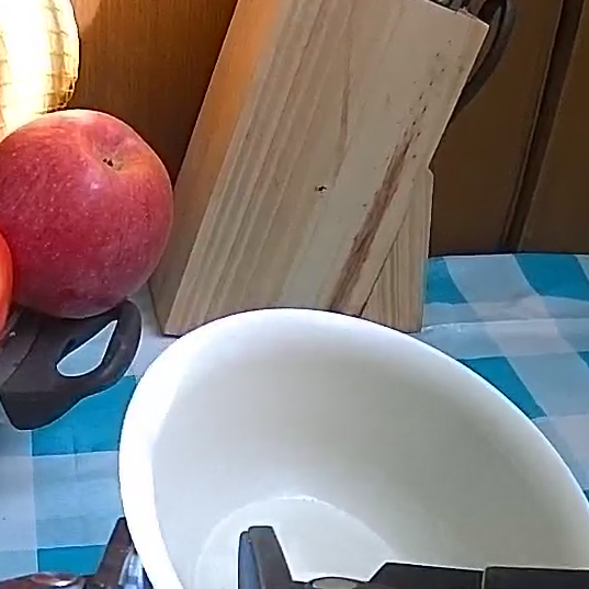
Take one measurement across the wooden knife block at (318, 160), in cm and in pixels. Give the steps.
True span ~ 12.9 cm
Edges: (196, 128), (428, 190)
Span in pixels = sqrt((428 - 196)**2 + (190 - 128)**2) = 240 px
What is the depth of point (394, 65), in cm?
37.8
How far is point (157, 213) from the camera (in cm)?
32.0
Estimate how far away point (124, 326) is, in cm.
33.4
